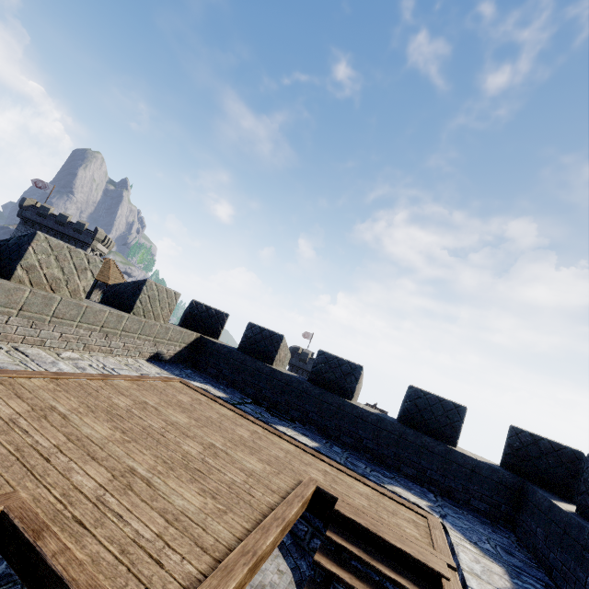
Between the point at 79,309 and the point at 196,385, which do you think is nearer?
the point at 79,309

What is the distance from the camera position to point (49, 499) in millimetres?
2326

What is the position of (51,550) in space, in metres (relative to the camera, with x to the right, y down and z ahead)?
(-1.55, 1.63, 1.88)

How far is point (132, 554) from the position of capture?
2.14 metres

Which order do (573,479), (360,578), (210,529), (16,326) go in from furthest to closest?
(573,479) → (16,326) → (360,578) → (210,529)

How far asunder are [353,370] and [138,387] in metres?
5.22

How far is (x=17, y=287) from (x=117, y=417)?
302 cm

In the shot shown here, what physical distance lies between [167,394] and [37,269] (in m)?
3.32

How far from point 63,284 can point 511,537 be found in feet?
32.7

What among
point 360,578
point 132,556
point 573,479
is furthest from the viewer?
point 573,479

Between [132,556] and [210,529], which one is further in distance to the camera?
[210,529]

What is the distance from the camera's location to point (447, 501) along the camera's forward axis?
626cm

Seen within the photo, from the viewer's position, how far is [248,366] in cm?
877

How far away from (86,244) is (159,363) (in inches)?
2035

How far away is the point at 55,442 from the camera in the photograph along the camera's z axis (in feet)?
10.0

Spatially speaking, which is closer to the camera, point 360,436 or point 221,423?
point 221,423

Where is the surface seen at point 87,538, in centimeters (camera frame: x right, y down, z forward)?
(-149, 176, 212)

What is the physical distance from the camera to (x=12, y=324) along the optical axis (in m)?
5.09

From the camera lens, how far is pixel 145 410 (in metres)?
4.70

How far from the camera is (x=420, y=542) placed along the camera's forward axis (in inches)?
151

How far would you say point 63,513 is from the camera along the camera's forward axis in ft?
7.36

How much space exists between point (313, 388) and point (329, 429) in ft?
3.53

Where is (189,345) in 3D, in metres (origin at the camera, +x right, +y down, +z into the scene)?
(-3.33, 1.61, 9.30)
